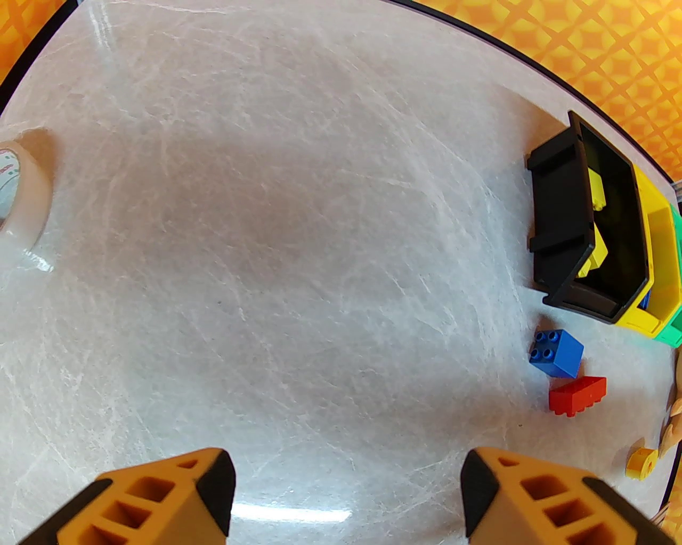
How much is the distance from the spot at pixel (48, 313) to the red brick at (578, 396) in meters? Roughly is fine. about 0.43m
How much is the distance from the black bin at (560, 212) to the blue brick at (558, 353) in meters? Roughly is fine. about 0.12m
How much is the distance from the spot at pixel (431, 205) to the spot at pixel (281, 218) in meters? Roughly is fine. about 0.12m
